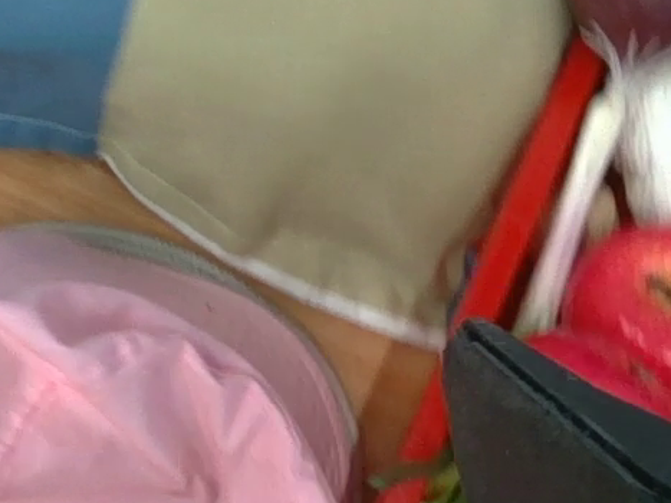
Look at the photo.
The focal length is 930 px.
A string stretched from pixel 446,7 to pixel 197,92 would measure 10.3 cm.
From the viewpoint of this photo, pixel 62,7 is 33.5 cm away.
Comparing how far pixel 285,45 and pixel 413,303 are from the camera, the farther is pixel 413,303.
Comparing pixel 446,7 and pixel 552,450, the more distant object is pixel 446,7.
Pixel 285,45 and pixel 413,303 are 15.4 cm apart.
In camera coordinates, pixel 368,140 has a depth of 38.9 cm.
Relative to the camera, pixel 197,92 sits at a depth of 36.0 cm.
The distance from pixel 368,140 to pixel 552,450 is 29.1 cm.
